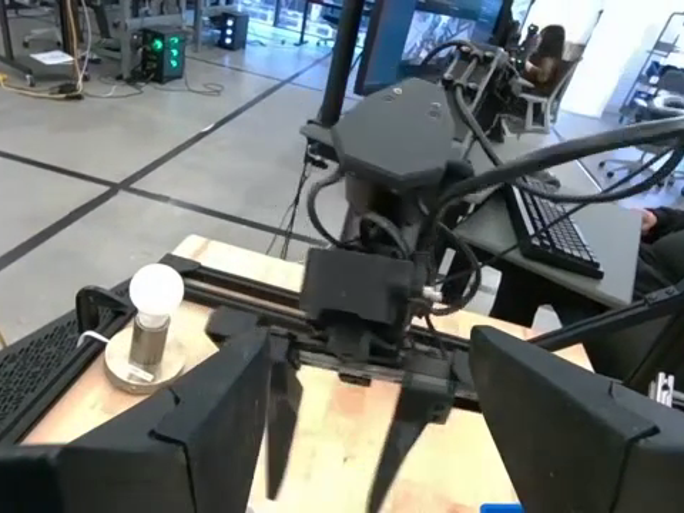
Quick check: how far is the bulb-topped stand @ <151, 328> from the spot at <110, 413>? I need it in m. 0.11
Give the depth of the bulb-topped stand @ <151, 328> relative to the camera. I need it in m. 0.53
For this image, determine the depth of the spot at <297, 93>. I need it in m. 5.16
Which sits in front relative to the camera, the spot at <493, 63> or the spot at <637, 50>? spot at <493, 63>
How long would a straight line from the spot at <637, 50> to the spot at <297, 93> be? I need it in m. 3.52
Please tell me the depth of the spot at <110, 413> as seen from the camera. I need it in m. 0.51
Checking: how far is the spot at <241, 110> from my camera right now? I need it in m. 4.44
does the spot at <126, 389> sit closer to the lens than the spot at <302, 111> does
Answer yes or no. Yes
